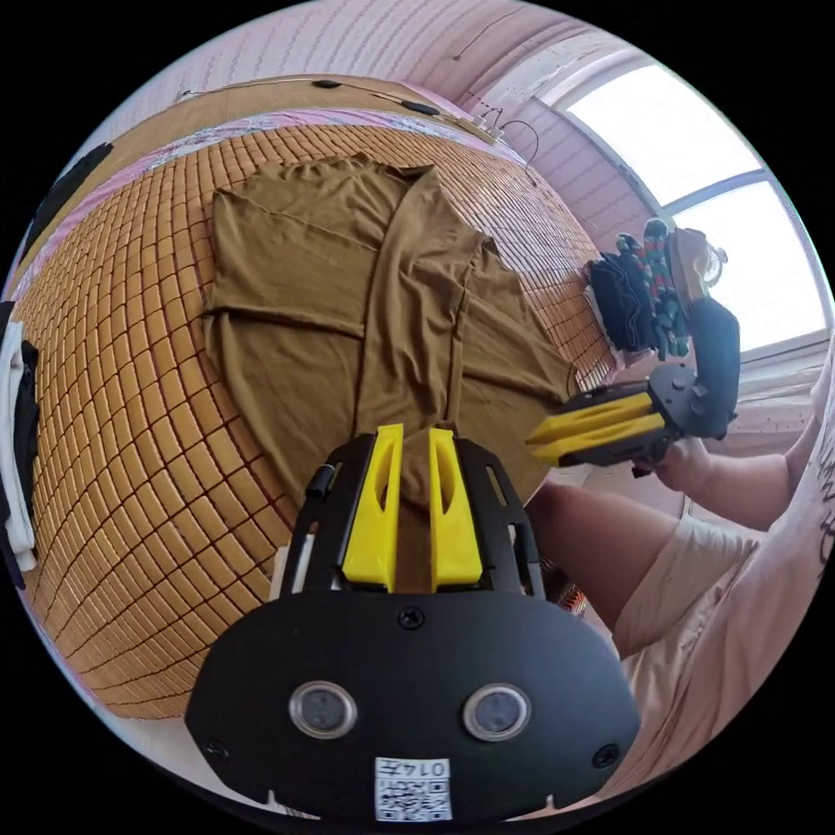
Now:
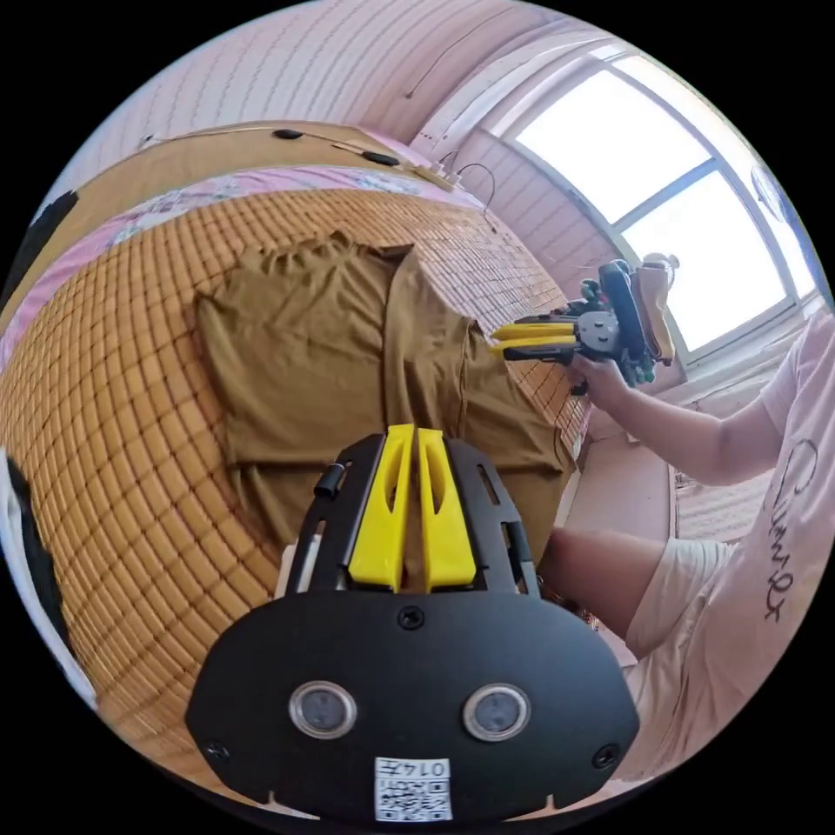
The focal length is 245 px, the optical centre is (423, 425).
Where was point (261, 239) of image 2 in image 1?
[284, 157]
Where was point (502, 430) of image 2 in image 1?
[505, 344]
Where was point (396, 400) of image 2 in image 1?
[384, 282]
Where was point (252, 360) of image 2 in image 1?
[253, 237]
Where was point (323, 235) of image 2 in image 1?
[344, 155]
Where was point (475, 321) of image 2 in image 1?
[491, 240]
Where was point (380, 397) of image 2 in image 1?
[368, 277]
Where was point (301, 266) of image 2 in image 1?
[317, 175]
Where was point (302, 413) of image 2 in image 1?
[285, 278]
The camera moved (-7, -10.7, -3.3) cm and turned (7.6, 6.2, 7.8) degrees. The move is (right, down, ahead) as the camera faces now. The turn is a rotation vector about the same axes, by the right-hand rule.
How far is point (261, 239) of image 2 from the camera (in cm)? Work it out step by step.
Same point in image 1: (284, 157)
Lens distortion: too large to triangulate
Depth ≈ 30.9 cm
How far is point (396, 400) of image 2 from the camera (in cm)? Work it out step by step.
Same point in image 1: (384, 282)
Lens distortion: too large to triangulate
Depth ≈ 34.0 cm
